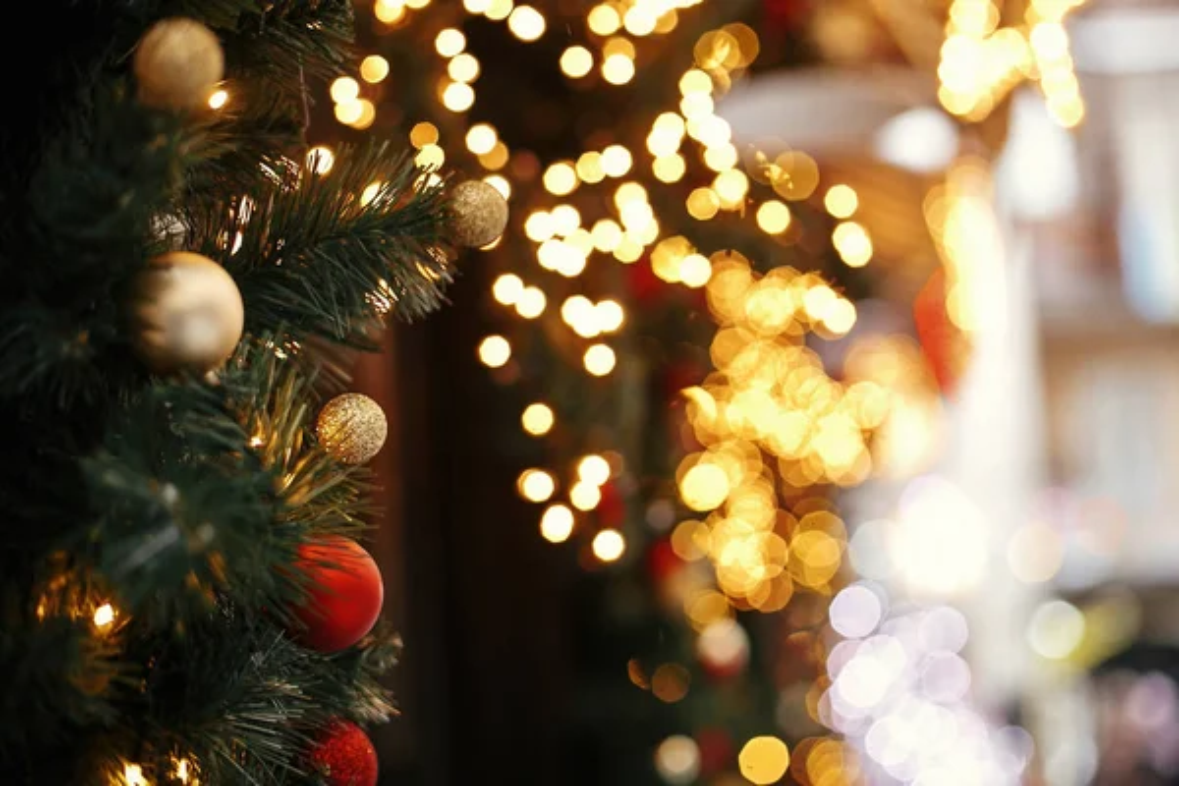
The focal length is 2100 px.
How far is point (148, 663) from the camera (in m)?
1.113
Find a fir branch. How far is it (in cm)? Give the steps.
Location: (336, 246)
Opposite edges: (205, 252), (445, 226)
Size in pixels = √((445 − 205)² + (252 − 226)²) = 241 px
Real size ≈ 13.6 cm
Distance = focal length × real size / size in pixels = 2100 × 13.6 / 241 = 118.5 cm
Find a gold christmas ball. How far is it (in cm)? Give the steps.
Location: (185, 313)
Opposite edges: (185, 252), (185, 370)
Size in pixels = 370 − 252 = 118 px
Real size ≈ 5.7 cm
Distance = focal length × real size / size in pixels = 2100 × 5.7 / 118 = 101.4 cm
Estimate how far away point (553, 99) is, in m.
2.521
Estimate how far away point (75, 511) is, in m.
1.024
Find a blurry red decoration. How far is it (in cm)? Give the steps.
Location: (940, 333)
Opposite edges: (930, 276), (950, 393)
Size in pixels = √((950 − 930)² + (393 − 276)²) = 119 px
Real size ≈ 18.3 cm
Distance = focal length × real size / size in pixels = 2100 × 18.3 / 119 = 322.9 cm
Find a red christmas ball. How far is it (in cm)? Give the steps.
Location: (338, 594)
Opposite edges: (335, 651), (340, 537)
Size in pixels = √((340 − 335)² + (651 − 537)²) = 114 px
Real size ≈ 6.4 cm
Distance = focal length × real size / size in pixels = 2100 × 6.4 / 114 = 117.9 cm
